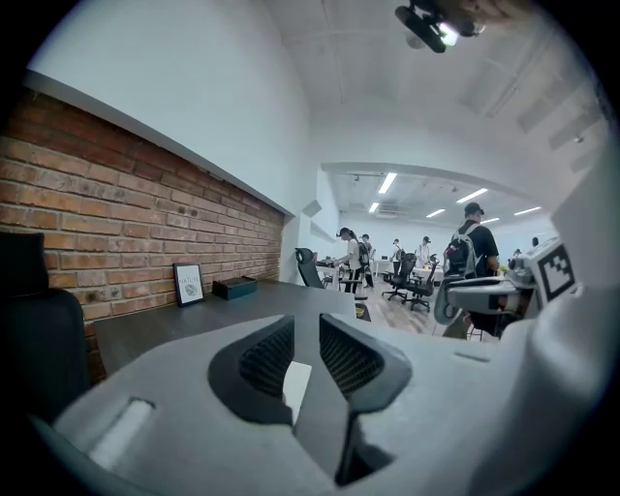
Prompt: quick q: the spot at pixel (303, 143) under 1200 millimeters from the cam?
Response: no

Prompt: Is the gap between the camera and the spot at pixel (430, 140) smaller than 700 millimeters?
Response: no

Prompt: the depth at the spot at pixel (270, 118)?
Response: 880 millimeters

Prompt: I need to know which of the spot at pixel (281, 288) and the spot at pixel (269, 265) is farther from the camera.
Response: the spot at pixel (269, 265)

